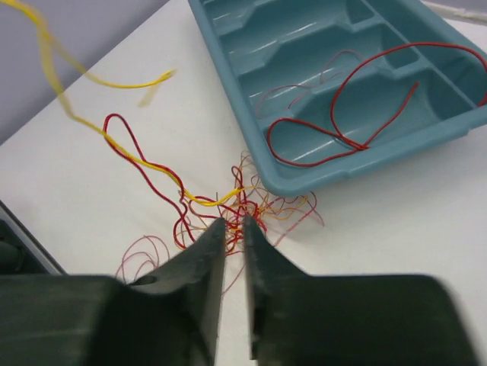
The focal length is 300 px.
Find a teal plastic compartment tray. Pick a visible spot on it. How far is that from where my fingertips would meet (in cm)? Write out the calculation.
Where the fingertips would meet: at (234, 224), depth ≈ 14.9 cm
Teal plastic compartment tray: at (332, 42), depth ≈ 47.3 cm
Forward = object depth − fingertip depth = 47.3 − 14.9 = 32.4 cm
Right of the fingertips ≈ 14.3 cm
Down from the fingertips ≈ -24.5 cm
Straight-line distance = √(forward² + right² + down²) = √(32.4² + 14.3² + (-24.5)²) = 43.1 cm
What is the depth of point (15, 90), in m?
0.590
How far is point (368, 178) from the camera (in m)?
0.399
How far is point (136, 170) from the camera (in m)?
0.480
